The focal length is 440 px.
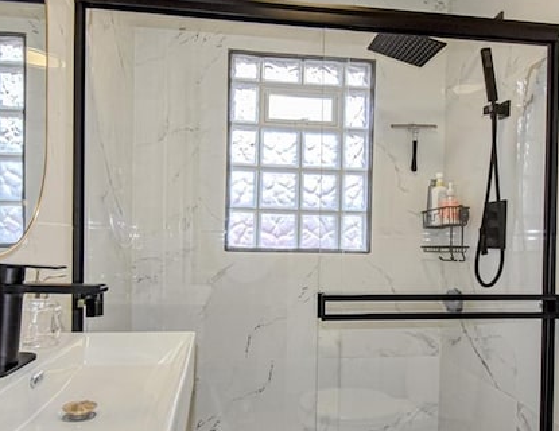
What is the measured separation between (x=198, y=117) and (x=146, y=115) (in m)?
0.25

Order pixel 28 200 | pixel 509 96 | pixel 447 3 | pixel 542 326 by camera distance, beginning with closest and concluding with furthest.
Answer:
pixel 28 200
pixel 542 326
pixel 509 96
pixel 447 3

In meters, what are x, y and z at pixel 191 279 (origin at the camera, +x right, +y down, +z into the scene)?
(-0.42, 0.31, 2.08)

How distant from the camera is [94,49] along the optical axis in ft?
5.14

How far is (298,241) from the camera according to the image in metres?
2.17

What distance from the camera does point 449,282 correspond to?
6.71ft

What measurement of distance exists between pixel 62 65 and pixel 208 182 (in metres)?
0.92

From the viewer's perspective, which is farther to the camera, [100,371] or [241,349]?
[241,349]

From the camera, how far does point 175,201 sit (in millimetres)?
2099

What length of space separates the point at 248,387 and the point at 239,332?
0.28m

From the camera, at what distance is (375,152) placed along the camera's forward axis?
2195mm

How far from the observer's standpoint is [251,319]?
212 centimetres

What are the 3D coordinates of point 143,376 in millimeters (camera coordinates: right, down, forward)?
(-317, 374, 985)

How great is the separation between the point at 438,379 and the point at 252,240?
3.77ft

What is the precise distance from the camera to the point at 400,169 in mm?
2221

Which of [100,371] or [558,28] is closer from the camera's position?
[100,371]

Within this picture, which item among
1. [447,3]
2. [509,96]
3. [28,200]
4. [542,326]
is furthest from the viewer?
[447,3]

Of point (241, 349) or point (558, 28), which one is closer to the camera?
point (558, 28)

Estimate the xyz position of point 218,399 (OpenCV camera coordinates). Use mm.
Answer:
(-297, 897, 2069)

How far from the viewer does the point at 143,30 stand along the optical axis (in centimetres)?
214

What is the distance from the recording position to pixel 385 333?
6.89 feet

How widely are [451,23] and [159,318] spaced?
66.1 inches

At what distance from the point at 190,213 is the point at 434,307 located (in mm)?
1202
